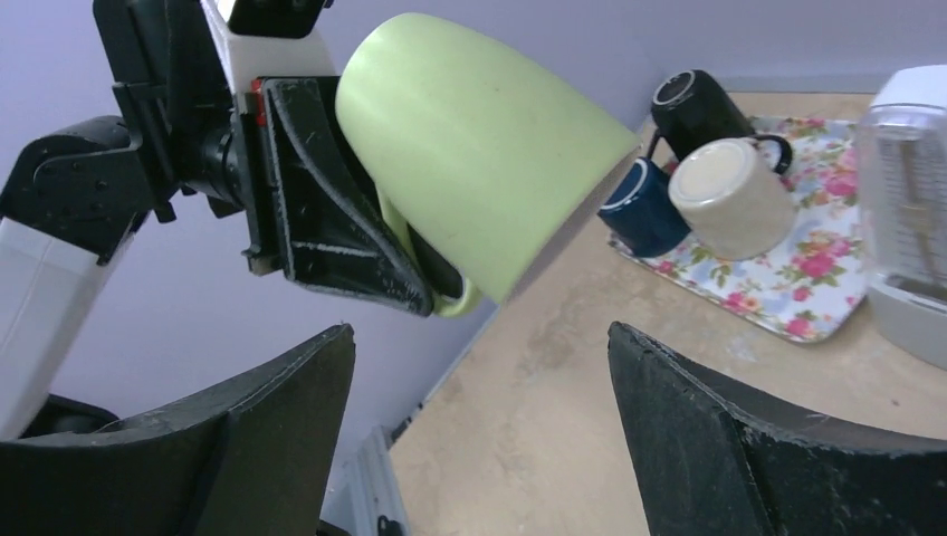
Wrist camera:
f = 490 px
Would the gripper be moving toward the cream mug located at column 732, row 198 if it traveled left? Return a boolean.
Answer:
false
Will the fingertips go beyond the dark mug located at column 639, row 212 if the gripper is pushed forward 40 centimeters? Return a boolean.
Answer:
true
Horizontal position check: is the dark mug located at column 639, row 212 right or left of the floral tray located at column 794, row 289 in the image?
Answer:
left
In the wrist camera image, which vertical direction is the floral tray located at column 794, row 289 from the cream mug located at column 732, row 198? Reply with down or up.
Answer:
down
